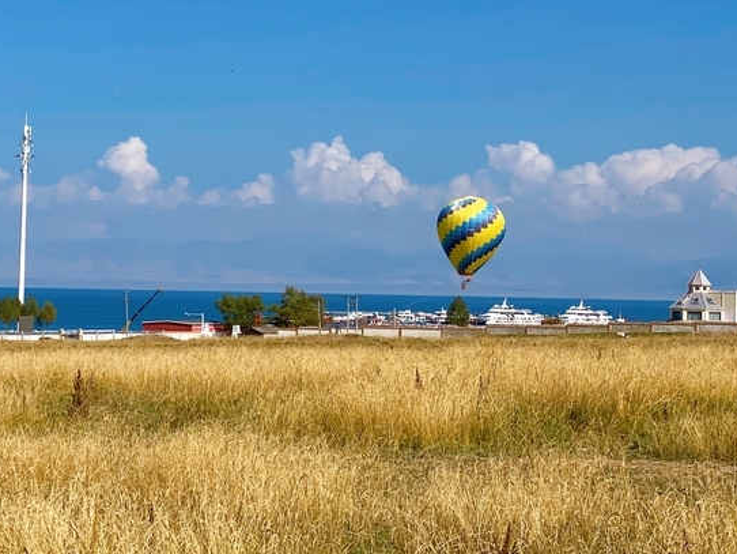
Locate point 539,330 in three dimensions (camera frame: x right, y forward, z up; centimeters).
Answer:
(1022, 6706, -318)

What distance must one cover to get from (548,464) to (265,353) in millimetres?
16098

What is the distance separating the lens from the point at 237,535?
253 inches

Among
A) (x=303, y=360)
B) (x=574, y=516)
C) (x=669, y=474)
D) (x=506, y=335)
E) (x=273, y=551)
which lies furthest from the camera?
(x=506, y=335)

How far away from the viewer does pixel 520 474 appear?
32.2 feet

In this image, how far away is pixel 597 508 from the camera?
7.96m

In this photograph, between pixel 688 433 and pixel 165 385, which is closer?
pixel 688 433

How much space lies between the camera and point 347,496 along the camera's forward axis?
27.3ft

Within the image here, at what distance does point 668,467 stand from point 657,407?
139 inches

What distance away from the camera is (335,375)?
739 inches

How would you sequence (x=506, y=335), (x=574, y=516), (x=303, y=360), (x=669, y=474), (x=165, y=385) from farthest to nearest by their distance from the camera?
(x=506, y=335)
(x=303, y=360)
(x=165, y=385)
(x=669, y=474)
(x=574, y=516)

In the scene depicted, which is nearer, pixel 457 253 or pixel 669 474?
pixel 669 474

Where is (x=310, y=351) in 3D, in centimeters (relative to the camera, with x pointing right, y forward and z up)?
(-140, 2673, -181)

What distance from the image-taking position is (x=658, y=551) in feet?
21.8

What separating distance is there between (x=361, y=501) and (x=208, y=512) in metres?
1.51

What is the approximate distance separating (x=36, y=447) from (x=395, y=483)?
11.4ft

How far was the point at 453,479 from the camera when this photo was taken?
9159 millimetres

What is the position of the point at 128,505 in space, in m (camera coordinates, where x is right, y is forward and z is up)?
(-1.76, 8.11, -1.68)

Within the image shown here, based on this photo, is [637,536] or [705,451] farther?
[705,451]

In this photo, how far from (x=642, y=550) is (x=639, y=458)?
5.88 meters

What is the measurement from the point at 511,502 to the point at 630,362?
12.3 metres

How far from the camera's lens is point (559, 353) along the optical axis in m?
25.7

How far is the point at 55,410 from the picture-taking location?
628 inches
